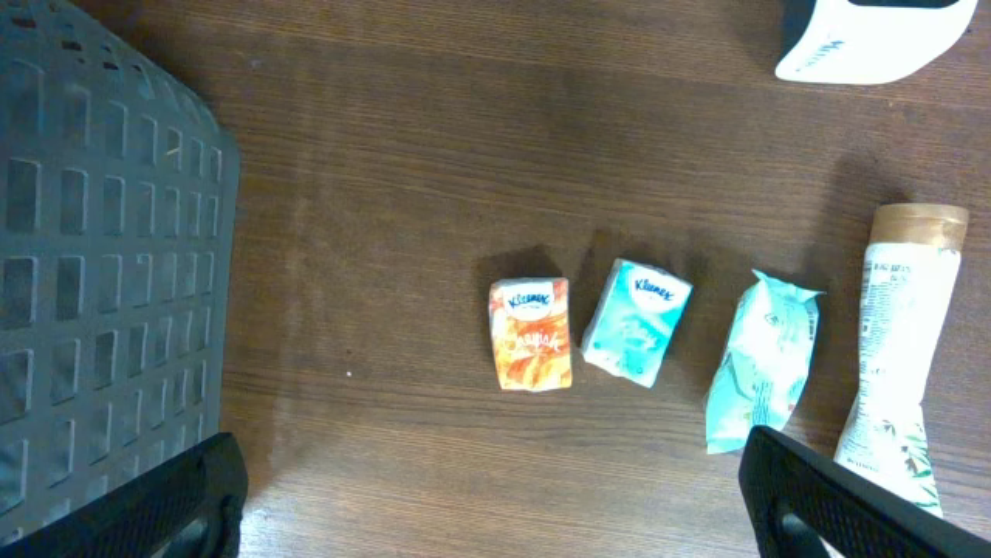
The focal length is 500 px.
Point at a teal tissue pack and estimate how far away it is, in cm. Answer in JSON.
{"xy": [644, 296], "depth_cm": 33.8}
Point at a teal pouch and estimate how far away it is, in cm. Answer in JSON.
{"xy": [762, 374], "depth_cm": 32.4}
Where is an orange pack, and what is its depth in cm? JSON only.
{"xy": [528, 301], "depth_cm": 34.4}
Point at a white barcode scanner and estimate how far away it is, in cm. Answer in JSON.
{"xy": [858, 41], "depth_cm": 30.1}
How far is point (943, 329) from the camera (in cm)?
35.9
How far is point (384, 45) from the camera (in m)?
0.367
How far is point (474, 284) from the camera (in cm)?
37.3
